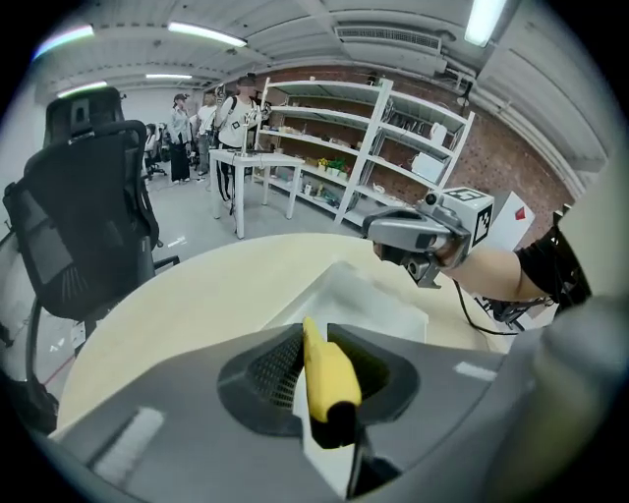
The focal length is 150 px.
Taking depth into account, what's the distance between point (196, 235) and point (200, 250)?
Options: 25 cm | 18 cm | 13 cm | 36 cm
25 cm

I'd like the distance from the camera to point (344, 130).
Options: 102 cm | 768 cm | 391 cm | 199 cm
199 cm

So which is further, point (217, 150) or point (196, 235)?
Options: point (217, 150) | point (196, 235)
point (196, 235)

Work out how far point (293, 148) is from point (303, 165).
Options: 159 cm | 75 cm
75 cm

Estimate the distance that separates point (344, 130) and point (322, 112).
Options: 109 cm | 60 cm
60 cm

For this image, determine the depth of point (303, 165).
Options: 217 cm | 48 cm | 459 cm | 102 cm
217 cm

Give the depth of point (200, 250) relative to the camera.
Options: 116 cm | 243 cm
116 cm

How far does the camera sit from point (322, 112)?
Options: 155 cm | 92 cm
155 cm

